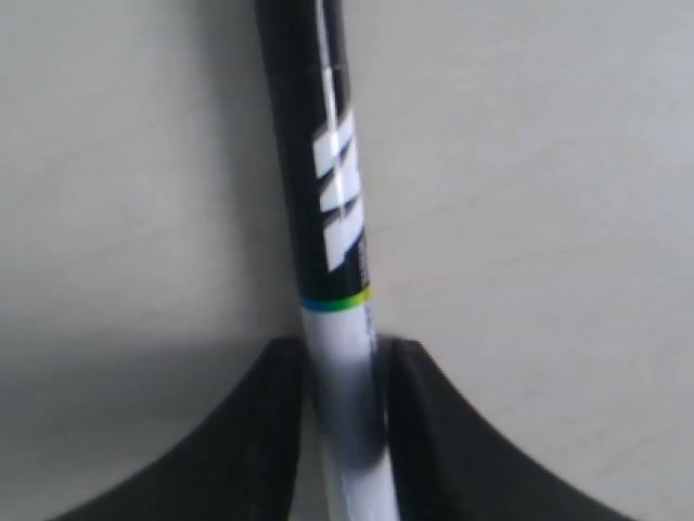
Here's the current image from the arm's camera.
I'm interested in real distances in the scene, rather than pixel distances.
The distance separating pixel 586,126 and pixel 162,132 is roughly 84 millimeters.
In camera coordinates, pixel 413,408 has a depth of 90 millimeters.
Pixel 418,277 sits 117 millimeters from the camera.
